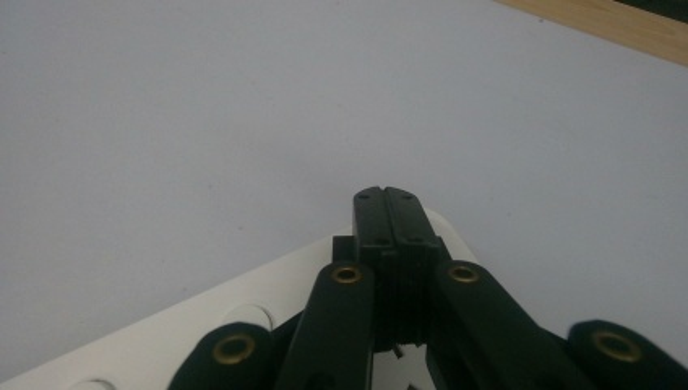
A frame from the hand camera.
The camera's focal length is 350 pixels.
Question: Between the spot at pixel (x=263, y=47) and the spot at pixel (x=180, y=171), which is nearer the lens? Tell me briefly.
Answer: the spot at pixel (x=180, y=171)

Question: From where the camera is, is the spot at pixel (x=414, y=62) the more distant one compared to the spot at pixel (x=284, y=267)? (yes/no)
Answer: yes

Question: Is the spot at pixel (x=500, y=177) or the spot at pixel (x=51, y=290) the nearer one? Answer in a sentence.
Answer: The spot at pixel (x=51, y=290) is in front.

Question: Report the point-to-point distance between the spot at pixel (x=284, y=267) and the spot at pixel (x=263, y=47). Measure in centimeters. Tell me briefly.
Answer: approx 15 centimeters

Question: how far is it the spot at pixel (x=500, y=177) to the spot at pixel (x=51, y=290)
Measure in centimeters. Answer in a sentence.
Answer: I'd say 20 centimeters.

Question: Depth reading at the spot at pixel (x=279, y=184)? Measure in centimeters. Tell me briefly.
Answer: Depth: 16 centimeters.

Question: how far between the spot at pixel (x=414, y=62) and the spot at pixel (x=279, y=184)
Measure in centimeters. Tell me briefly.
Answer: roughly 11 centimeters

